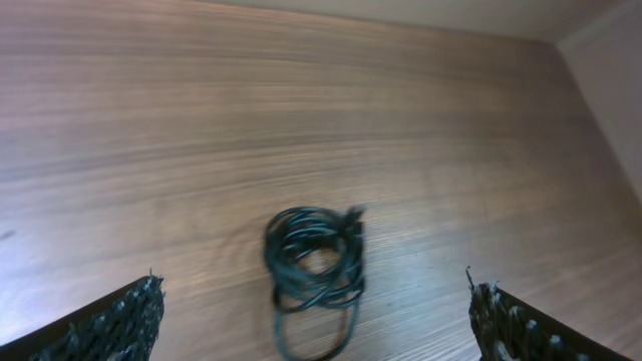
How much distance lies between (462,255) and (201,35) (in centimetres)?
47.8

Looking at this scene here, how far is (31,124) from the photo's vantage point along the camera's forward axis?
32.3 centimetres

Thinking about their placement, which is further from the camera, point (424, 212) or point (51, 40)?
point (424, 212)

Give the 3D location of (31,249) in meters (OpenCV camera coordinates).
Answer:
(-0.261, 0.061, 0.289)

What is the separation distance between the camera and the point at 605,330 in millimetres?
535

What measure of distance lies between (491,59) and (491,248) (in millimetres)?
412

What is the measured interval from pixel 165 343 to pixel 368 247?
0.811 ft

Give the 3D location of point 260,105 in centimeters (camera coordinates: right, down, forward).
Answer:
(-8.1, -10.0, 43.0)

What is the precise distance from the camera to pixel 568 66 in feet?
2.634

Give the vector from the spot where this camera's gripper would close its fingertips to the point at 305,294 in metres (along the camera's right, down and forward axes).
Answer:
(-0.017, 0.088, 0.256)

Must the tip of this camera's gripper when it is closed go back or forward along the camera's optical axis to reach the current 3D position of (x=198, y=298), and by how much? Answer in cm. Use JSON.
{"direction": "forward", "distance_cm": 23.0}

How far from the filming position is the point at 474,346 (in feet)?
1.409

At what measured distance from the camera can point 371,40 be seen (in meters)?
0.556

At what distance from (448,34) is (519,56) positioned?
8.05 inches

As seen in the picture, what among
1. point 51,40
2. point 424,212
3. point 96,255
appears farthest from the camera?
point 424,212

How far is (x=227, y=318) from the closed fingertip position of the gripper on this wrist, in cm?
27.4

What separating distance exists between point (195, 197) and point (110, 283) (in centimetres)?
11.3

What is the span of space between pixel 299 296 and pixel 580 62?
2.901 ft

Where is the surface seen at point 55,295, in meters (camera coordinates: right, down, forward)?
(-0.235, 0.101, 0.285)

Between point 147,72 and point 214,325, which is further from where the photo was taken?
point 147,72

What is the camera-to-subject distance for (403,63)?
567 mm

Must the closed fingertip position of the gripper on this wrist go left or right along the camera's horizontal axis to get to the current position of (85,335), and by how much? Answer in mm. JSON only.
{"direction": "left", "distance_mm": 46}

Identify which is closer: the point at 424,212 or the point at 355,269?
the point at 355,269

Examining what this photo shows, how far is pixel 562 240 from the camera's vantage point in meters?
0.570

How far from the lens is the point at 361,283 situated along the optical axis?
39.5 cm

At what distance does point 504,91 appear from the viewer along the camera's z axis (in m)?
0.657

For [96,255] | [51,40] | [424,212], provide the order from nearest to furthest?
[96,255] → [51,40] → [424,212]
